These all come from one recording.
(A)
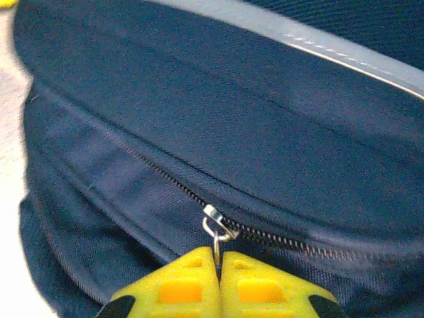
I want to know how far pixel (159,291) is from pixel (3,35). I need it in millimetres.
431 millimeters

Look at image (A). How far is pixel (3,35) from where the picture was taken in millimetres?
359 millimeters

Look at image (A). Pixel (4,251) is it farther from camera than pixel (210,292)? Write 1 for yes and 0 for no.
1

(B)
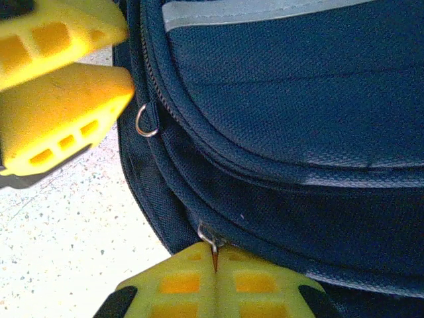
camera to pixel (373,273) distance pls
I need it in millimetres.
70 millimeters

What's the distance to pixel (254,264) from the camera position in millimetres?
73 millimeters

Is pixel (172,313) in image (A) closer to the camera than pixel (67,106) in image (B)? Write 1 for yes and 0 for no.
1

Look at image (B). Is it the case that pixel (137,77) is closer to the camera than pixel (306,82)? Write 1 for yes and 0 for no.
0

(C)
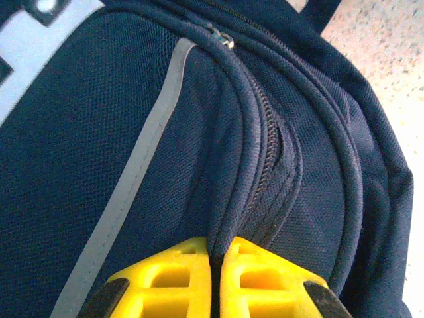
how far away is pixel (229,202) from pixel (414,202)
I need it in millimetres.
154 millimeters

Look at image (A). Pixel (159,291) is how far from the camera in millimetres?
66 millimeters

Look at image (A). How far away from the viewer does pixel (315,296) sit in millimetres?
61 millimeters

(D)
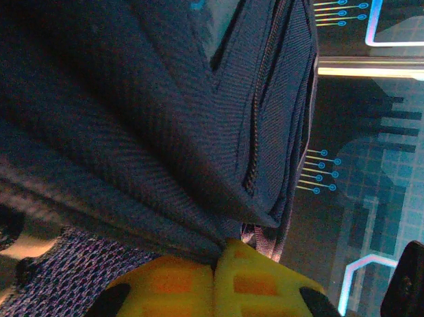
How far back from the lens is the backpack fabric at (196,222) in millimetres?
72 millimeters

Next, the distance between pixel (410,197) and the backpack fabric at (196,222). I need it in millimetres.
788 millimeters

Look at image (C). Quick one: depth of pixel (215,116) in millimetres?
93 millimeters

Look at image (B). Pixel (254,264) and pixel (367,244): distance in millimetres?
33 millimeters

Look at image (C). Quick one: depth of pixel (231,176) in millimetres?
80 millimeters

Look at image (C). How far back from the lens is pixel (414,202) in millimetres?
165 millimeters

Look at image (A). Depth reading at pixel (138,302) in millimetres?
60 millimeters

